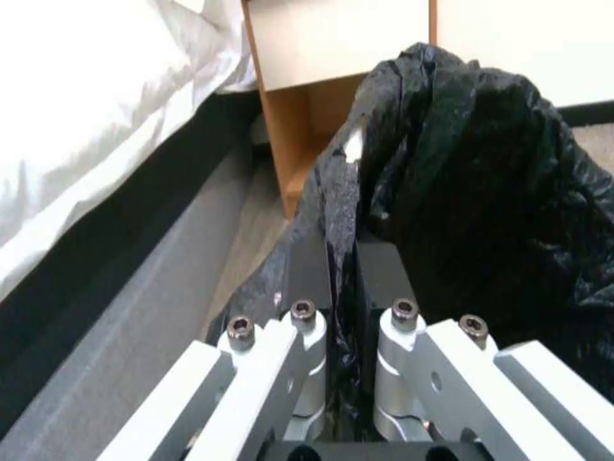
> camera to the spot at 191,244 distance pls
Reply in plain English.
Looks like 65.9 centimetres.
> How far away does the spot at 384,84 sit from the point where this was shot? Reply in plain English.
15.0 centimetres from the camera.
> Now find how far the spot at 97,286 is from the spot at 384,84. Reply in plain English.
approx 46.6 centimetres
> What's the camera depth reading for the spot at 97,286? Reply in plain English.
Roughly 44.8 centimetres from the viewpoint.
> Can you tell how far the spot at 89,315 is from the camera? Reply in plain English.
About 43.9 centimetres.
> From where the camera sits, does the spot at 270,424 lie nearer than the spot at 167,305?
yes
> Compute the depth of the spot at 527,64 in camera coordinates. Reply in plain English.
Roughly 85.6 centimetres from the viewpoint.
